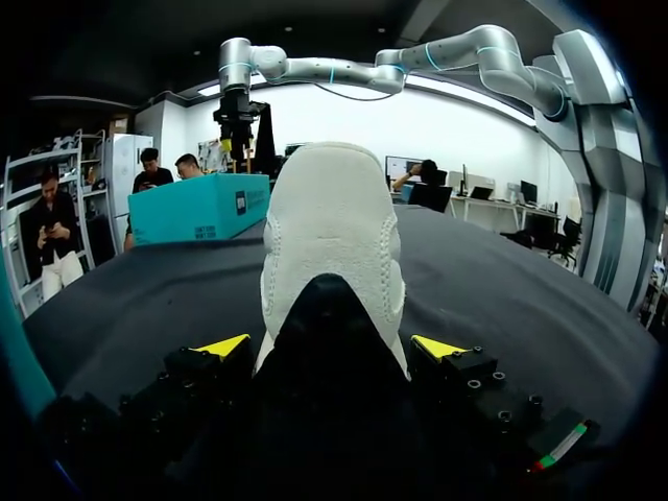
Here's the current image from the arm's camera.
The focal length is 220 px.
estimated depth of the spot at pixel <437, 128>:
109 in
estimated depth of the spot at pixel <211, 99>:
103 in
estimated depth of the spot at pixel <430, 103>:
104 in
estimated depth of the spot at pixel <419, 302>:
8 in
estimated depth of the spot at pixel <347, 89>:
103 in
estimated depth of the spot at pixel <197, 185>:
14 in
